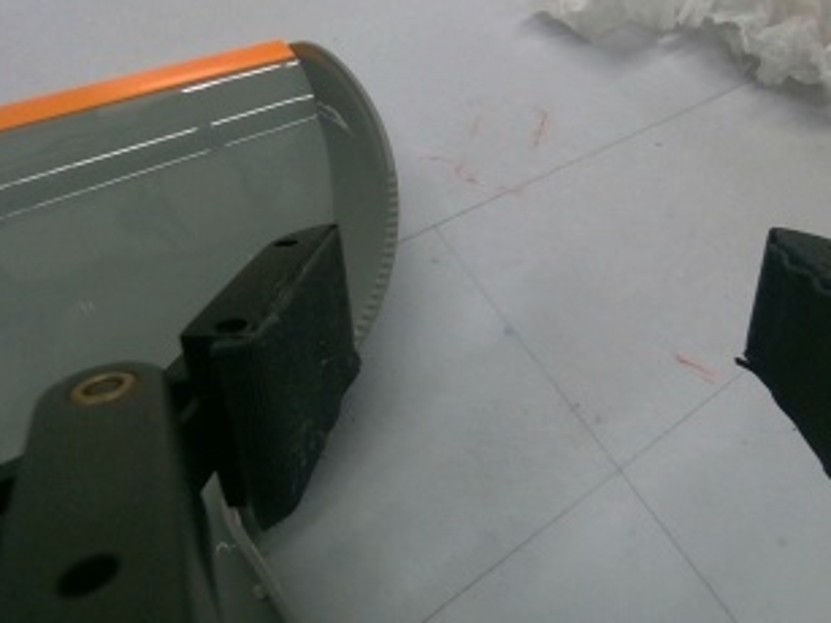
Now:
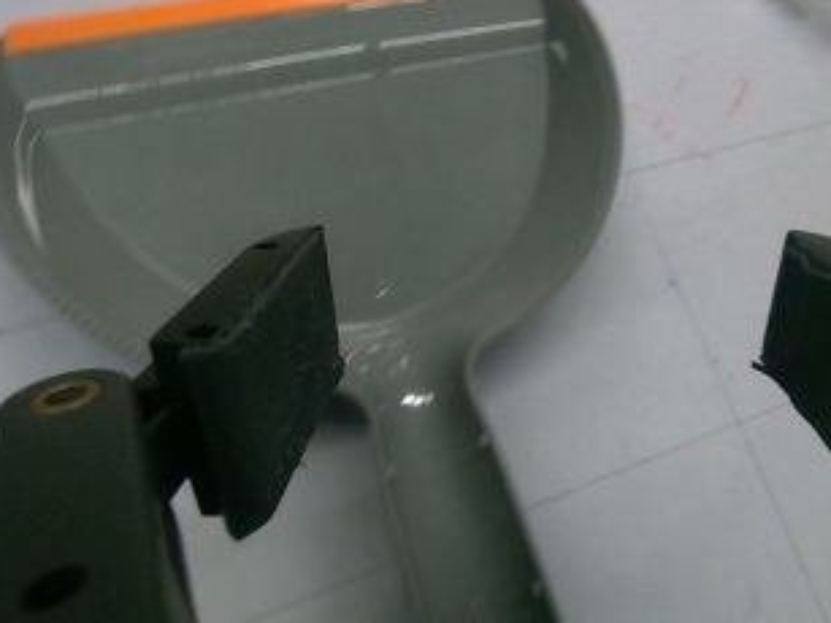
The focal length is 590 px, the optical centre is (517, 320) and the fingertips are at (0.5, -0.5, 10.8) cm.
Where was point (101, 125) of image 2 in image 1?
out of view
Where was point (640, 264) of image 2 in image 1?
[467, 319]
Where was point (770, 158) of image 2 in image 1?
[585, 179]
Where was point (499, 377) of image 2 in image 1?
[320, 496]
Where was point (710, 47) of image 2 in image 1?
[499, 86]
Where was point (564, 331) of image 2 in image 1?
[391, 418]
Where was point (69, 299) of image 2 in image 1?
out of view
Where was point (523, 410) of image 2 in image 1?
[356, 527]
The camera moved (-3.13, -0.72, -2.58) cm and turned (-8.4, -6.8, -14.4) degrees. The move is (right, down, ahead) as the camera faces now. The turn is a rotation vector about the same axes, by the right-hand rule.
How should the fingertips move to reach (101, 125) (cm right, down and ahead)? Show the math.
In image 1: out of view, so can't triangulate
Depth by eye ≈ 18.0 cm
Right of the camera ≈ -12.9 cm
Down from the camera ≈ -6.0 cm
Offset = (right, down, depth) - fingertips = (-12.9, -6.0, 18.0) - (0.5, -0.5, 10.8) = (-13.4, -5.5, 7.2) cm
Would closing now pinch that exact spot? no
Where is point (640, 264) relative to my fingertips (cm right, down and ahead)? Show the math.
In image 1: (467, 319)
Lens distortion: small
With the camera's turn undone = (467, 319) rotated by (8.4, 6.8, 14.4) degrees = (549, 229)
Shift in x = 549 - 640 = -91 px
Pixels from centre = 549 - 517 = 32 px
Depth = (focal length * move right - pixels from centre * move ahead) / shift = (590 * (-3.13) - 32 * (-2.58)) / (-91) = (-1846.7 - (-82.56)) / (-91) = -1764.14 / (-91) = 19.4 cm
Right of the camera = (x - centre x) * depth / focal length = (640 - 517) * 19.4 / 590 = 4.0 cm
Down from the camera = (y - centre y) * depth / focal length = (264 - 320) * 19.4 / 590 = -1.8 cm
Offset = (right, down, depth) - fingertips = (4.0, -1.8, 19.4) - (0.5, -0.5, 10.8) = (3.5, -1.3, 8.6) cm
Would closing now pinch that exact spot? no
